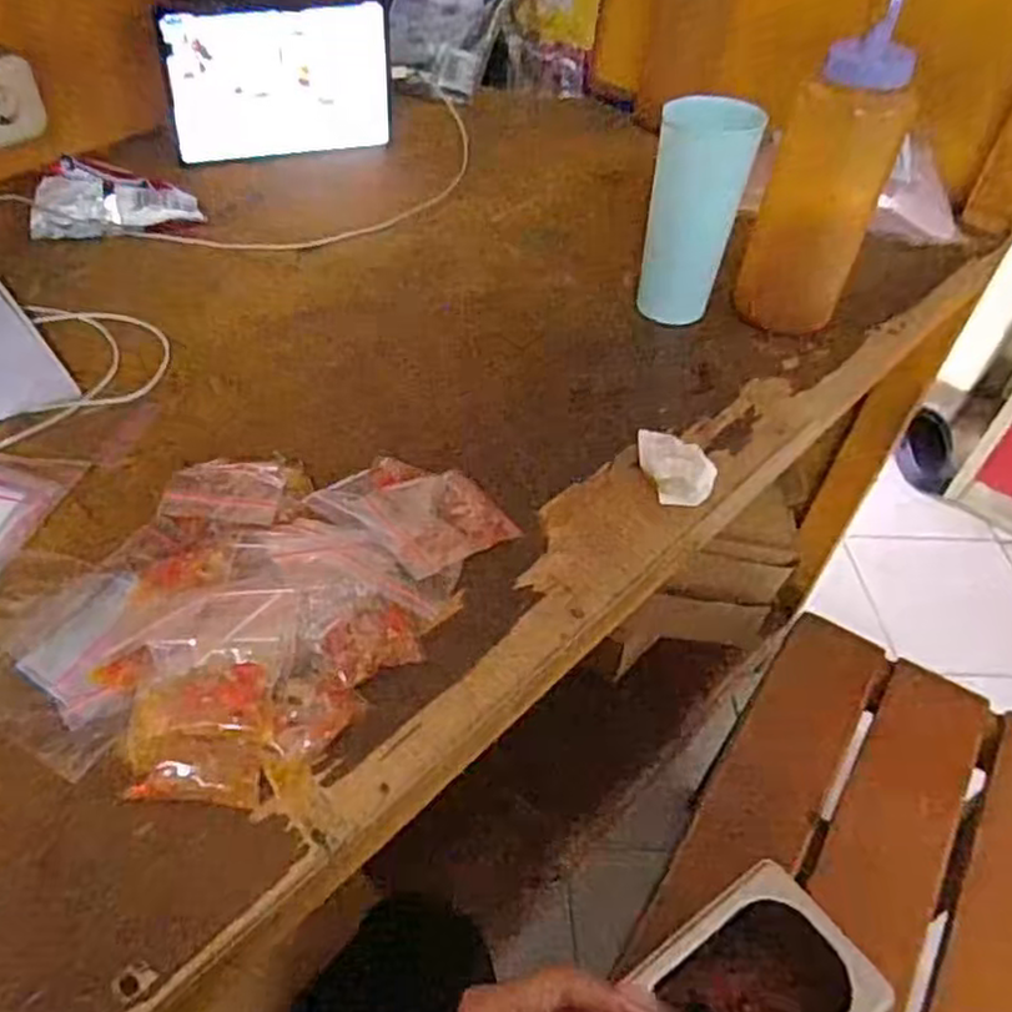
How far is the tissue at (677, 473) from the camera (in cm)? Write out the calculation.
Edge pixels: (639, 468), (716, 468)
Actual size ≈ 5.4 cm
Size in pixels = 716 − 639 = 77 px
Focal length ≈ 830 px
Depth = focal length × actual size ÷ size in pixels = 830 × 5.4 ÷ 77 = 58.2 cm
